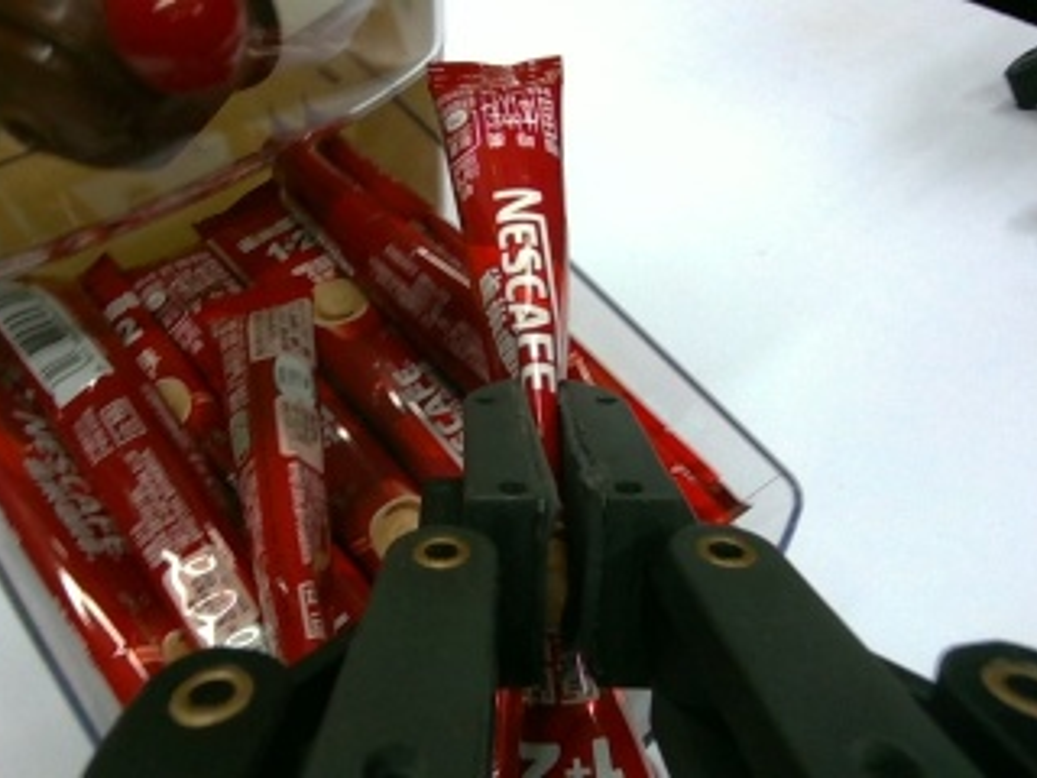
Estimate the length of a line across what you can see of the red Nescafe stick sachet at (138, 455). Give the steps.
Physical size ≈ 1.5 cm
Edges: (96, 483), (166, 437)
Size in the image = √((166 - 96)² + (483 - 437)²) = 84 px
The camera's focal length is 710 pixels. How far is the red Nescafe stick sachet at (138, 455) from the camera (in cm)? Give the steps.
Depth = focal length × physical size / size in the image = 710 × 1.5 / 84 = 12.7 cm
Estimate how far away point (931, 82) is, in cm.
34.3
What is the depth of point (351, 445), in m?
0.16
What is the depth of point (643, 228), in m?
0.28
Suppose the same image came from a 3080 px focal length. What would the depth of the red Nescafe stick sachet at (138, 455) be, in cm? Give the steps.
Depth = focal length × physical size / size in the image = 3080 × 1.5 / 84 = 55.0 cm
